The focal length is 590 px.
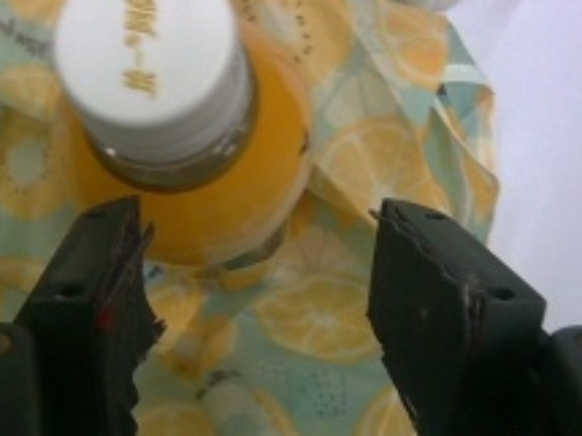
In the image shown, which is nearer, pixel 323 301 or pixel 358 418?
pixel 358 418

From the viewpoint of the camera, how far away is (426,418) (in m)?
0.09

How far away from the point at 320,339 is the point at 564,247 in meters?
0.12

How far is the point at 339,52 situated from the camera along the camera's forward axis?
19.1 centimetres

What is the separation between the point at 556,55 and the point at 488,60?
0.095ft

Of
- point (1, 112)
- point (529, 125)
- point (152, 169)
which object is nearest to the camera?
point (152, 169)

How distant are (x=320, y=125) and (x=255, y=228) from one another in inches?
2.81

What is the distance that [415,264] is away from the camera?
9.2cm

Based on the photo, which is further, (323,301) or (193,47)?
(323,301)

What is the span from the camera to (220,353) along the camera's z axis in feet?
0.63

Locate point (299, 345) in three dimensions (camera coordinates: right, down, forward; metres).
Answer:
(0.002, 0.045, 0.207)

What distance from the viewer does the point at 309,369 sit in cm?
19.7

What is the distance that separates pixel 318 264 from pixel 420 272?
151 mm

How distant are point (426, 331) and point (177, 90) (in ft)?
0.17

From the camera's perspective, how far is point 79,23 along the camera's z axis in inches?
3.48

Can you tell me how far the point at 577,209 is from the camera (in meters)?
0.26

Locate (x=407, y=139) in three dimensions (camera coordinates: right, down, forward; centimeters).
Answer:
(3.5, -2.4, 19.0)

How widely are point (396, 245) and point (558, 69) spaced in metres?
0.21

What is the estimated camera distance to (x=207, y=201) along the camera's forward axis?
11.8 cm

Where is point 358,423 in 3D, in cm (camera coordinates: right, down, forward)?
(2.0, 6.2, 18.1)

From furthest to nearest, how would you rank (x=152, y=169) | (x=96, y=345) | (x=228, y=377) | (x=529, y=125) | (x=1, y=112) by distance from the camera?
(x=529, y=125) → (x=1, y=112) → (x=228, y=377) → (x=152, y=169) → (x=96, y=345)

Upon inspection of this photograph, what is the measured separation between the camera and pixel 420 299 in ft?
0.29

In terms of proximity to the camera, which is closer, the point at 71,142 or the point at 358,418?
the point at 71,142
